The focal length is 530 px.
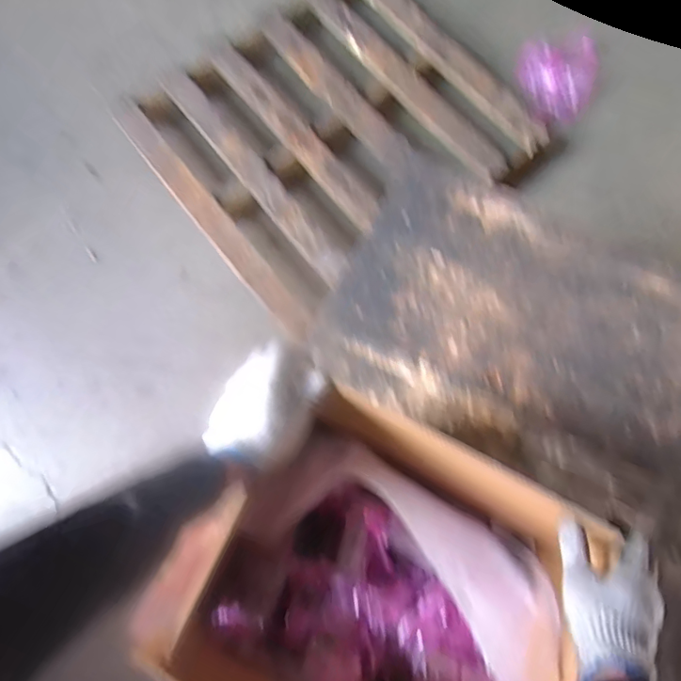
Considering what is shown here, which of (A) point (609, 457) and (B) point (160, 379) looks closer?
(A) point (609, 457)

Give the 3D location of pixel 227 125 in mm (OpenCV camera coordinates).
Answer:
(-327, -620, 1532)

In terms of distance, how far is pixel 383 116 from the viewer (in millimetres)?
1523

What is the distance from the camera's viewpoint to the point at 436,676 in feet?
1.960

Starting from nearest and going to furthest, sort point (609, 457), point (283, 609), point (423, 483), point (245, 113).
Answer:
point (283, 609) < point (423, 483) < point (609, 457) < point (245, 113)

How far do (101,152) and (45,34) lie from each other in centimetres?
42.1

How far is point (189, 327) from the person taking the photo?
143.5 centimetres

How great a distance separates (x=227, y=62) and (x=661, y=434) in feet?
4.763

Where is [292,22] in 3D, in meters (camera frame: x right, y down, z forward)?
(-0.151, -0.993, 1.657)

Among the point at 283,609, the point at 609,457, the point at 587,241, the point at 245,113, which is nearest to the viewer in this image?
the point at 283,609

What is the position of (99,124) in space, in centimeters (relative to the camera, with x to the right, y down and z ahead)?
(-70.1, -62.7, 154.3)

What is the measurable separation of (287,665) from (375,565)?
5.71 inches

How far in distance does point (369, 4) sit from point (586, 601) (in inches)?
65.05

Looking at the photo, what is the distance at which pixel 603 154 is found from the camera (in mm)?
1570

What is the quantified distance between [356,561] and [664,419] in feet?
1.796

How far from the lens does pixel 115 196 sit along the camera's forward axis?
151.2 centimetres

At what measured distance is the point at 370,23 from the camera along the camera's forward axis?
1.574 metres

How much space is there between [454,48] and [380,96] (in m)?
0.257

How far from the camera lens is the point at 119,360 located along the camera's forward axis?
4.746ft

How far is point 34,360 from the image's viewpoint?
1446mm

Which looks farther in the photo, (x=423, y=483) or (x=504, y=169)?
(x=504, y=169)

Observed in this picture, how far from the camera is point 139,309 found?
4.781ft

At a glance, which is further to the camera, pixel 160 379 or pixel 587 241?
pixel 160 379
